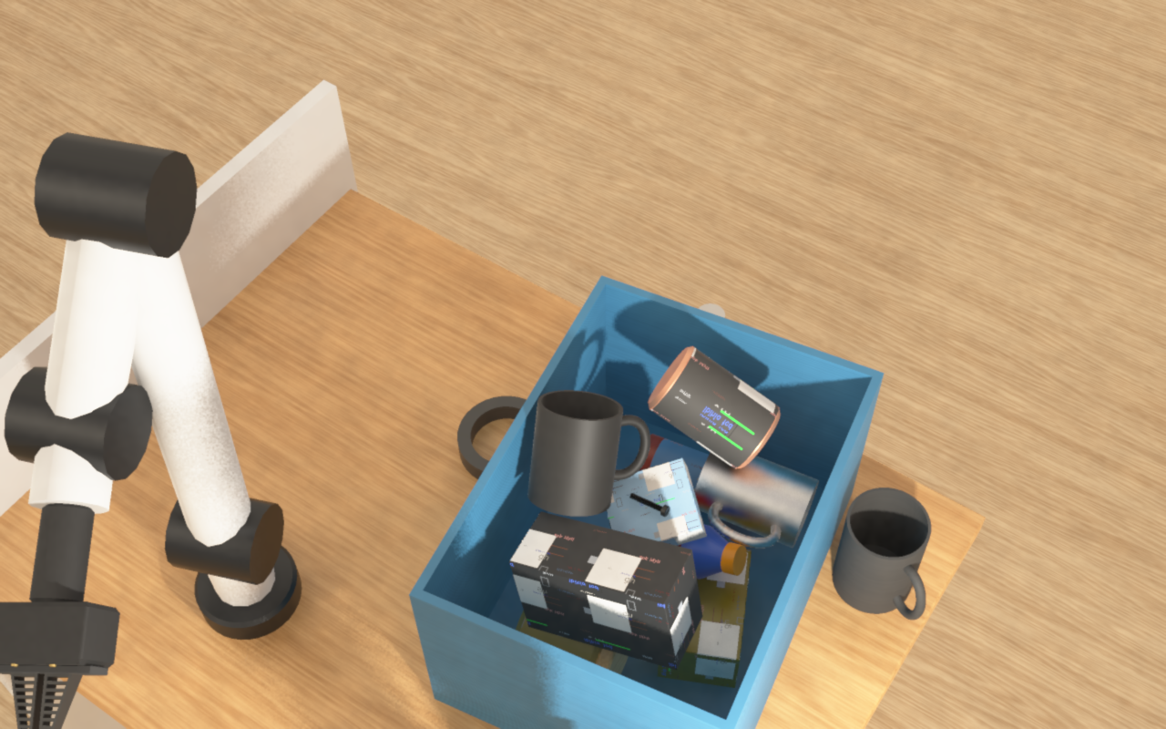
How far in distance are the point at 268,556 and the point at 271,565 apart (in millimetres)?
16

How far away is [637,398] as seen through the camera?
154.3 cm

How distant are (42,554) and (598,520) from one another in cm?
59.8

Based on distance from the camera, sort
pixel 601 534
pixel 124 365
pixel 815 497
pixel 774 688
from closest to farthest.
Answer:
pixel 124 365, pixel 601 534, pixel 774 688, pixel 815 497

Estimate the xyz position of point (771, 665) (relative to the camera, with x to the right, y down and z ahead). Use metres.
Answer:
(0.171, 0.274, 1.264)

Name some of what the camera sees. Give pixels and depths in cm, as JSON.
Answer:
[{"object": "can", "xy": [714, 407], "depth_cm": 131.3}]

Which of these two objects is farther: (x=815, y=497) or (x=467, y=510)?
(x=815, y=497)

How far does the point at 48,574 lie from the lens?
3.562ft

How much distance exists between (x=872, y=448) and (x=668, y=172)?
2.692ft

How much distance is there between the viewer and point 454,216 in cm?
300.9

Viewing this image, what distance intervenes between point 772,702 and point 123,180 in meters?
0.792

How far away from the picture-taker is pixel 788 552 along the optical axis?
4.815 ft

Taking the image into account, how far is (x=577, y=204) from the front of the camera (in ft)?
9.924

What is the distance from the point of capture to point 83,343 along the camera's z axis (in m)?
1.062

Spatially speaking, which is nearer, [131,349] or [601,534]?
[131,349]

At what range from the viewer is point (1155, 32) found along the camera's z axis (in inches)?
131.48

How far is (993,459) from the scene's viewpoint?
261.2 centimetres

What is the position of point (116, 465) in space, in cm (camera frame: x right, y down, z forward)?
(-37.8, 8.2, 112.3)
